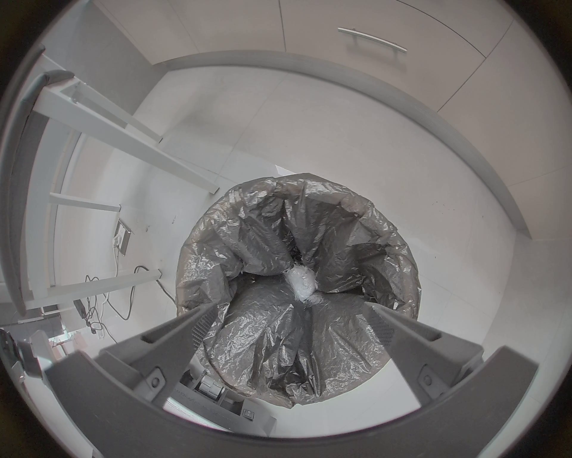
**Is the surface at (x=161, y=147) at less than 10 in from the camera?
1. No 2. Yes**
1

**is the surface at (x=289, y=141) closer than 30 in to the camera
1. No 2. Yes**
2

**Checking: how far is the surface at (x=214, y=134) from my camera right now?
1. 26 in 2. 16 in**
2

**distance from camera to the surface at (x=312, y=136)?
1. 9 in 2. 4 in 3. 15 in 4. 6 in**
3

